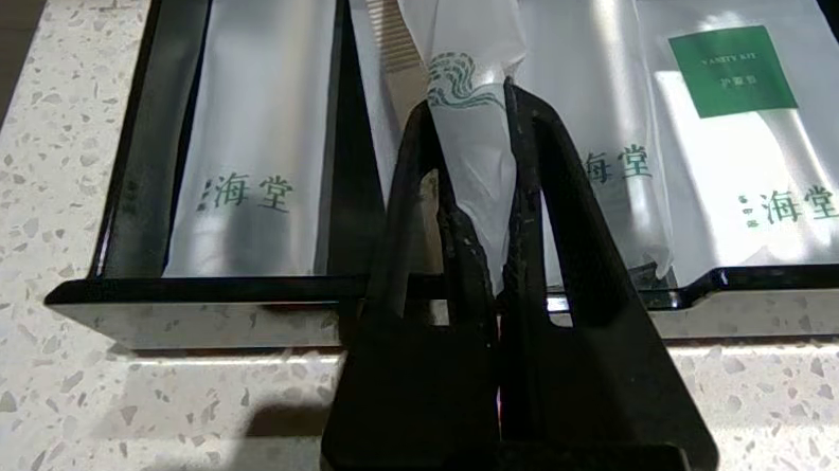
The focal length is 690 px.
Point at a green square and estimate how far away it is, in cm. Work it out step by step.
Position in the image: (727, 57)
Opposite edges: (683, 77), (780, 65)
Span in the image = sqrt((780 - 683)**2 + (77 - 65)**2) = 98 px
Real span ~ 2.8 cm
Depth = focal length * real span / span in the image = 690 * 2.8 / 98 = 19.7 cm
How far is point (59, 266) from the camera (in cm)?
19.2
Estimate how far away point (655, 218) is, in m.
0.162
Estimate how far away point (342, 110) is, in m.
0.191
